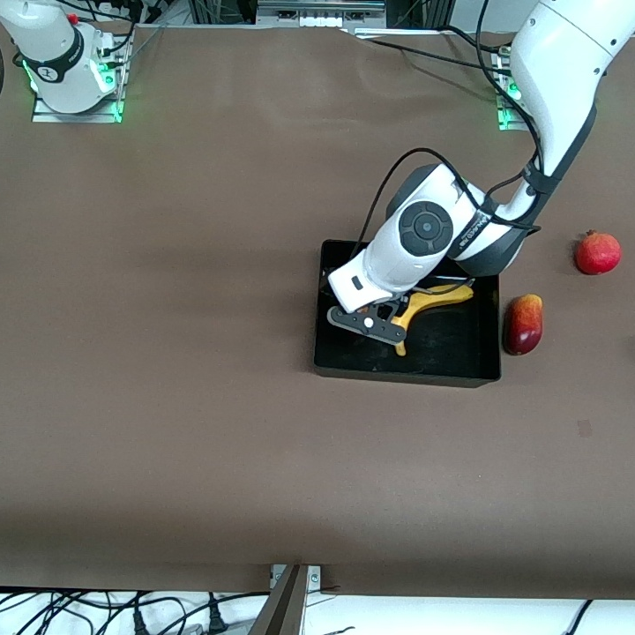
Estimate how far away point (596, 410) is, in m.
1.058
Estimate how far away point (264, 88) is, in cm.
127.4
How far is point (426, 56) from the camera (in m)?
1.314
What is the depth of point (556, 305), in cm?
111.9
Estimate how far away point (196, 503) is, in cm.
100.7
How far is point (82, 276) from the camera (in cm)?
114.4
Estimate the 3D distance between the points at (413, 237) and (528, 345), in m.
0.467
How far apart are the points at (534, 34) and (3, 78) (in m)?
1.162
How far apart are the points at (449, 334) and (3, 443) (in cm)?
84.4
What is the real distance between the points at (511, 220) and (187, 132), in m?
0.777
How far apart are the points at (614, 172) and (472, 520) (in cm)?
78.6
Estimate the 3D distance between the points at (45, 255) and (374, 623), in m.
0.924
